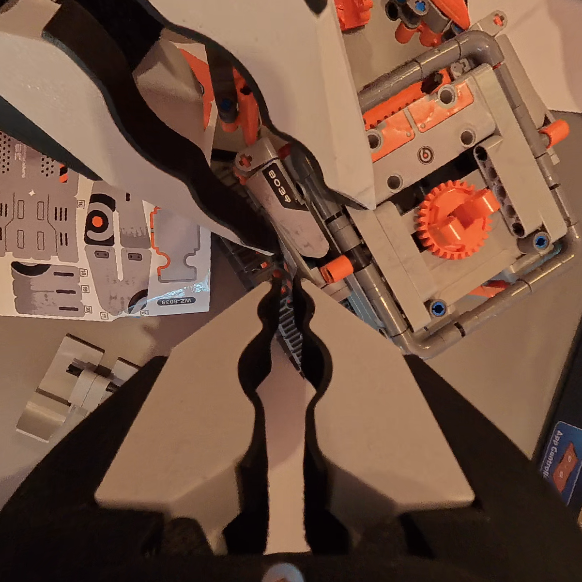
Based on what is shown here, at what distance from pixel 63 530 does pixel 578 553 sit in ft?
0.251

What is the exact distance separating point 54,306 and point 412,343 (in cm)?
20.0

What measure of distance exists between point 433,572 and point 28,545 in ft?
0.188

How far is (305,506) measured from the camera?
10.00 inches

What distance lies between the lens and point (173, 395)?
81mm

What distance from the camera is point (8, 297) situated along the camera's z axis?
0.223m

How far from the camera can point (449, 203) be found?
0.475 feet

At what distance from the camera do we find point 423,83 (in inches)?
5.82

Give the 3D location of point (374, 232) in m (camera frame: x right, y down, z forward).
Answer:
(0.030, -0.020, 0.141)

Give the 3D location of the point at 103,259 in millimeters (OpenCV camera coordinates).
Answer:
(-105, -16, 220)

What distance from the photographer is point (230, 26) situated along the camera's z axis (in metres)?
0.086

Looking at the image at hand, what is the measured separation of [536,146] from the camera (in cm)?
15.0

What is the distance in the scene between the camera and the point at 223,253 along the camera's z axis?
0.227 meters

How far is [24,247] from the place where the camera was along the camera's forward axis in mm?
221

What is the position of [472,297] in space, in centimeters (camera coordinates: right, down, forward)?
(7.3, 0.3, 15.7)

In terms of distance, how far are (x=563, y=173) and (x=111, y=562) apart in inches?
13.43
